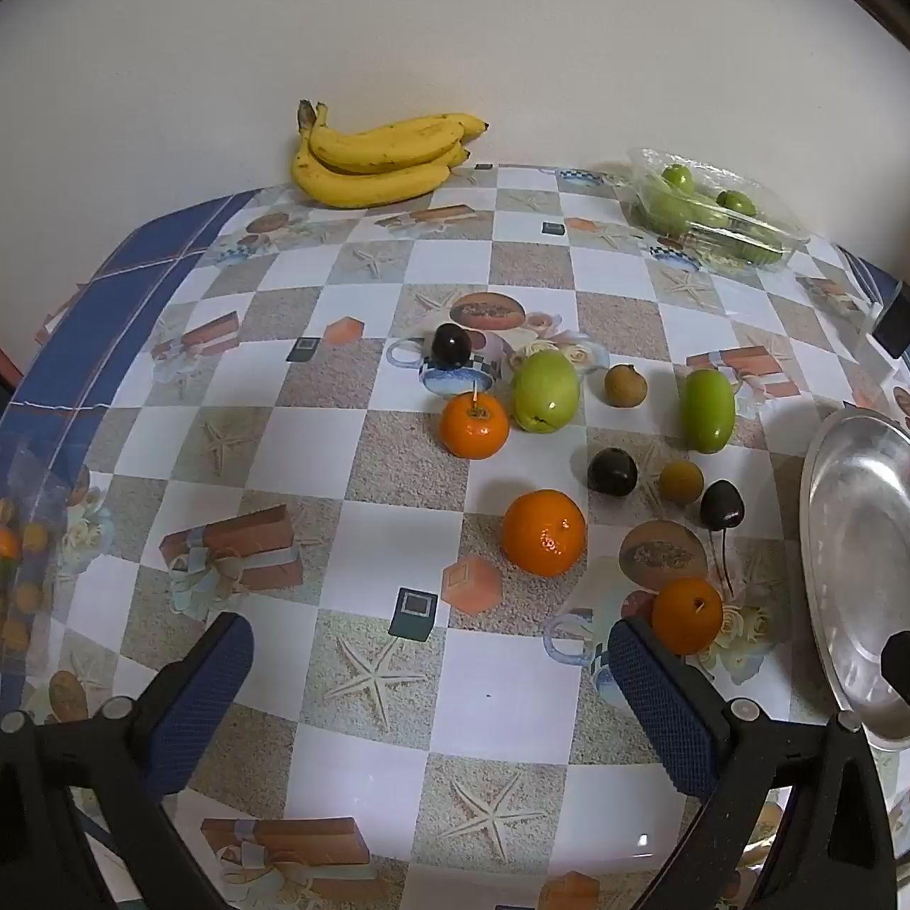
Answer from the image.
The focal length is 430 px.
In Hebrew reading order, which of the dark fruit at 613,472 or the yellow fruit at 409,147 would be read first?
Answer:
the dark fruit
If your eyes travel down the frame, which of the small orange at 475,424 or the yellow fruit at 409,147 is the final one they meet?
Answer:
the small orange
Suppose a calibration error shifted a marker from the dark fruit at 613,472 to the yellow fruit at 409,147. In which direction is the shift, right or left?
Answer:
left
